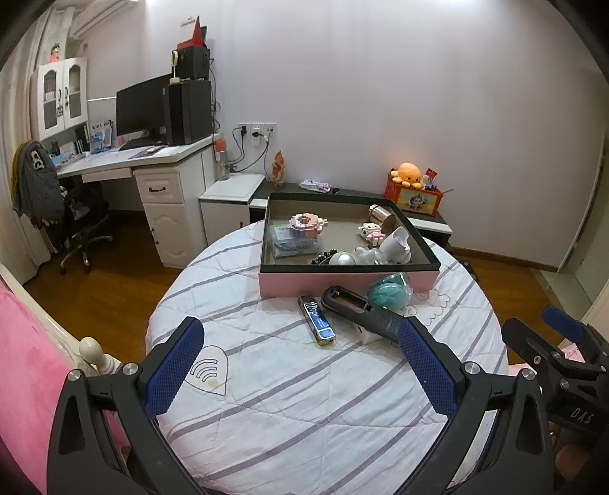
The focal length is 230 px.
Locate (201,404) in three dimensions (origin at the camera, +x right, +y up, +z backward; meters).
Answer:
(-0.105, -0.166, -0.197)

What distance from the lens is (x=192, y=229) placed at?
1215 millimetres

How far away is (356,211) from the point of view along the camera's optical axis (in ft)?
1.697

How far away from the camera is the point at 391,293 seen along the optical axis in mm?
302

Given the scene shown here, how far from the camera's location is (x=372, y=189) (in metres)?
1.475

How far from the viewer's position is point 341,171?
4.696 feet

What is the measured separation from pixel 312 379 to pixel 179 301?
0.215 m

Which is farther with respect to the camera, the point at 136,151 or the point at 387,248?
the point at 136,151

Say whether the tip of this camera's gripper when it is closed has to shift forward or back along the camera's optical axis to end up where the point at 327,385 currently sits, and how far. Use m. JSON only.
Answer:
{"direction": "forward", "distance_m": 0.101}

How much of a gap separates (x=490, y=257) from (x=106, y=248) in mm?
3371

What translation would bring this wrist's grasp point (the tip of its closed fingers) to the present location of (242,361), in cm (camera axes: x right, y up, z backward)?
(-6.6, -9.5, -11.7)

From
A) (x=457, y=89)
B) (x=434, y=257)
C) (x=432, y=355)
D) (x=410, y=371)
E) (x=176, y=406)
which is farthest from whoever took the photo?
(x=457, y=89)

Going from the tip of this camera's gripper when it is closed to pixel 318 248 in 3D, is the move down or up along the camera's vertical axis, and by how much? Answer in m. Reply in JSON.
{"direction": "up", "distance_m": 0.038}

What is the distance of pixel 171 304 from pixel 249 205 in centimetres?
97.8

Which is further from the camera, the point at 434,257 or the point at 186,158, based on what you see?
the point at 186,158

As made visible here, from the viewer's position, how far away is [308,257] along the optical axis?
406mm

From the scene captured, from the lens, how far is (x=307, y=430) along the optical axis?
0.187m

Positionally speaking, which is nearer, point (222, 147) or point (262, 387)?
point (262, 387)

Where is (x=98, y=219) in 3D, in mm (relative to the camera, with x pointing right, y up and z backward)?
(-1595, 251, -1340)

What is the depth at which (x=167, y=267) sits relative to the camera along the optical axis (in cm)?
136.8

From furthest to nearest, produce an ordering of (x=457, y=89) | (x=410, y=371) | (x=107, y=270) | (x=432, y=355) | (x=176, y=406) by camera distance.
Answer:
(x=107, y=270)
(x=457, y=89)
(x=410, y=371)
(x=176, y=406)
(x=432, y=355)

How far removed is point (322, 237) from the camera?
0.460 m

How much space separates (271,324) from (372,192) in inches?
54.75

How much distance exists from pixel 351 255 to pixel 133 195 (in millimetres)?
2122

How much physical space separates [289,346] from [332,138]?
1334 mm

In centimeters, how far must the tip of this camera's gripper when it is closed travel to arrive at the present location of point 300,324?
18.1

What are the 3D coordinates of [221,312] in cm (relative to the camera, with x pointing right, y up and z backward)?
(-10.7, -8.4, -30.2)
